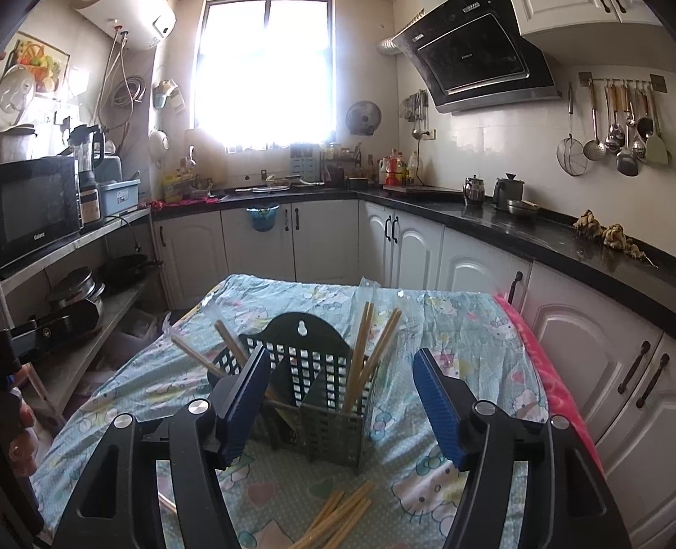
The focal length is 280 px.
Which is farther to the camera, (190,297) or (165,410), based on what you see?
(190,297)

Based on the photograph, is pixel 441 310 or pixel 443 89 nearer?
pixel 441 310

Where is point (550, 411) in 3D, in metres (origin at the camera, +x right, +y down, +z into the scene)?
(0.317, 0.200, 0.281)

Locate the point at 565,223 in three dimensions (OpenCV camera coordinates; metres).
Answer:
(0.935, -0.223, 0.838)

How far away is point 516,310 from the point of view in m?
0.61

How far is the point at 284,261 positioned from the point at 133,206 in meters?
0.96

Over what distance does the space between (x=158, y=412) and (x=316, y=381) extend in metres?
0.27

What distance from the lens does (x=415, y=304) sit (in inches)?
24.39

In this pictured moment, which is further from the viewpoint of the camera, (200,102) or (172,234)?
(200,102)

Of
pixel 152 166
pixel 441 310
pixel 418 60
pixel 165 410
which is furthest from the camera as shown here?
pixel 152 166

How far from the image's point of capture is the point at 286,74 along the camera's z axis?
68.90 inches

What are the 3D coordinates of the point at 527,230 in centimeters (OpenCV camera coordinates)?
(54.1, -13.2, 65.1)

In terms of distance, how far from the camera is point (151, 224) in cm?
129.5

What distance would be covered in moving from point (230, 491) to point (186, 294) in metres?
1.55

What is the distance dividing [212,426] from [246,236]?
155.5 cm

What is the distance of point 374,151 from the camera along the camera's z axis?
6.708 ft

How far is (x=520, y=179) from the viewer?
3.461ft

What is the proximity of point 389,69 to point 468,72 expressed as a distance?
112.5 centimetres

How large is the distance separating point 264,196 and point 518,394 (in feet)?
4.88

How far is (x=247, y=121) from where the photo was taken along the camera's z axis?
1.80m

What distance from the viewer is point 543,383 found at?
1.109ft

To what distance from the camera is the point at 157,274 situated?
1.31 metres

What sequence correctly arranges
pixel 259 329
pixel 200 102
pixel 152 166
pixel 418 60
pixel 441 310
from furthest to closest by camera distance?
pixel 200 102 > pixel 152 166 > pixel 418 60 > pixel 441 310 > pixel 259 329
